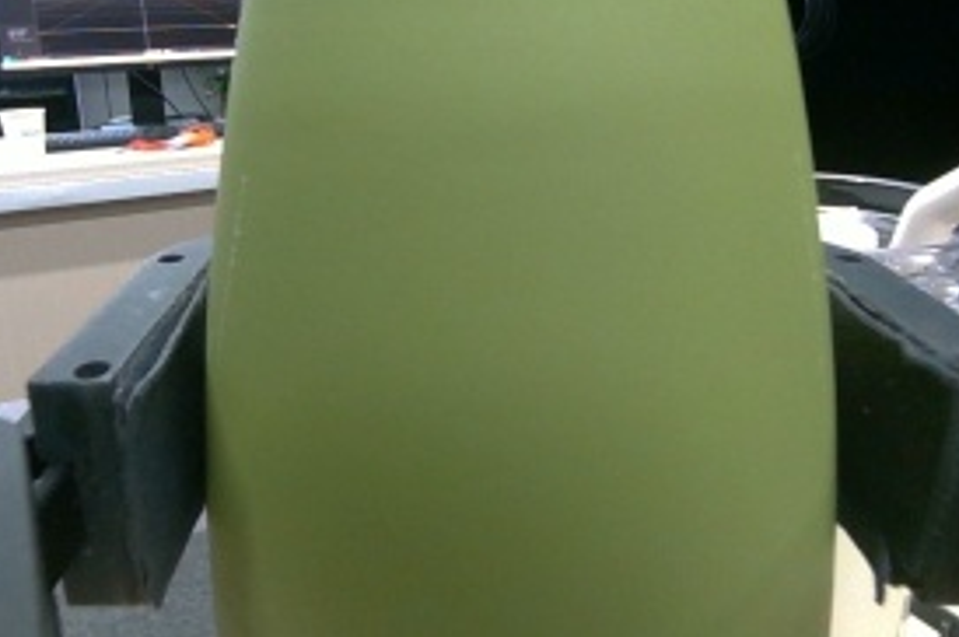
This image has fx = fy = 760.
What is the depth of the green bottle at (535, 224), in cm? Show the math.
True span: about 5.3 cm
Opposite edges: (218, 224), (813, 224)
Apparent span = 813 - 218 = 595 px
Depth = focal length * true span / apparent span = 760 * 5.3 / 595 = 6.8 cm
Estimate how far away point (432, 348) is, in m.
0.064
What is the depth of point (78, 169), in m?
1.316
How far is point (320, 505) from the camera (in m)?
0.066
